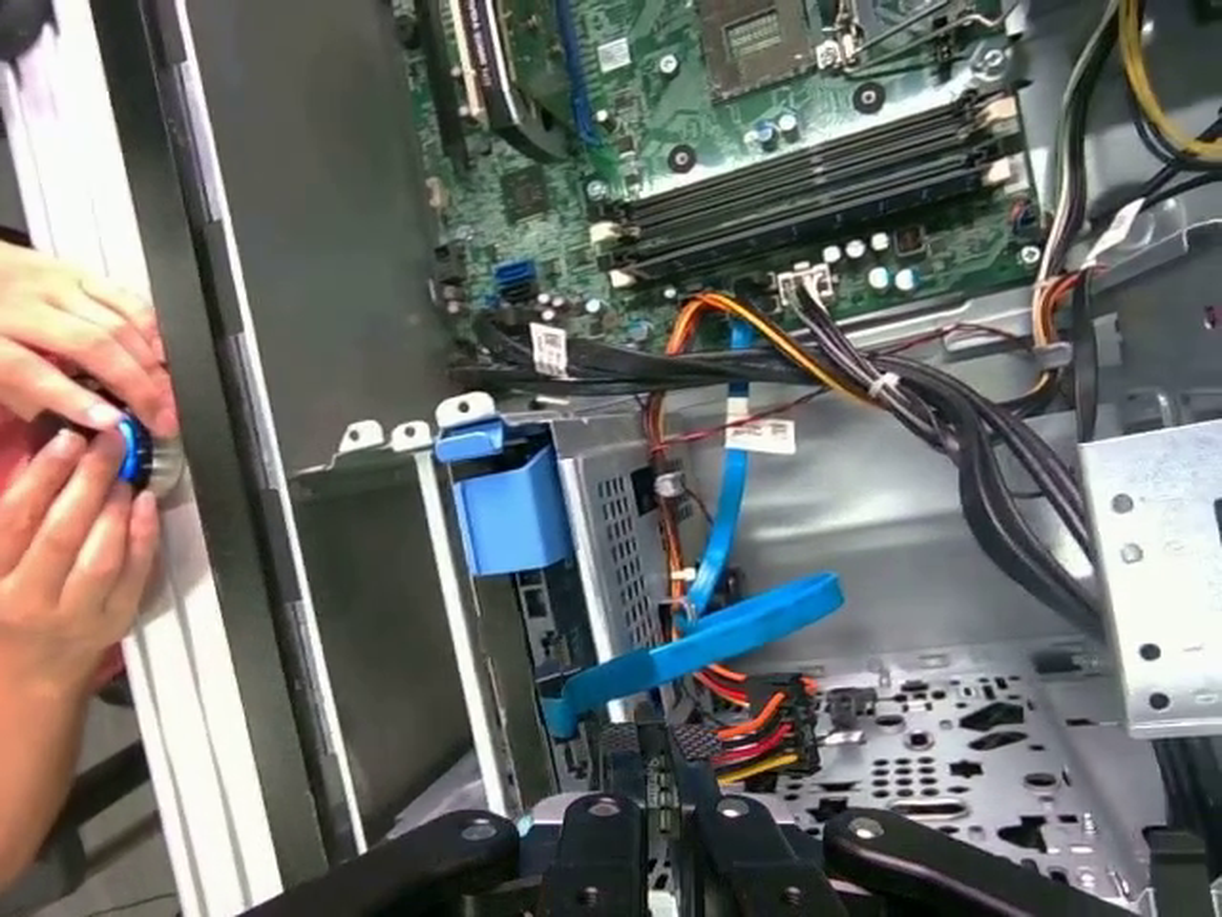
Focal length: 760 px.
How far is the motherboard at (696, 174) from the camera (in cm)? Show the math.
Physical span ≈ 25.1 cm
Edges: (428, 174), (1028, 174)
Apparent span = 1028 − 428 = 600 px
Depth = focal length × physical span / apparent span = 760 × 25.1 / 600 = 31.8 cm
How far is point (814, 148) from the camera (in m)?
0.29
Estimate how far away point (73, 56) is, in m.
0.45
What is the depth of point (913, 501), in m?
0.31
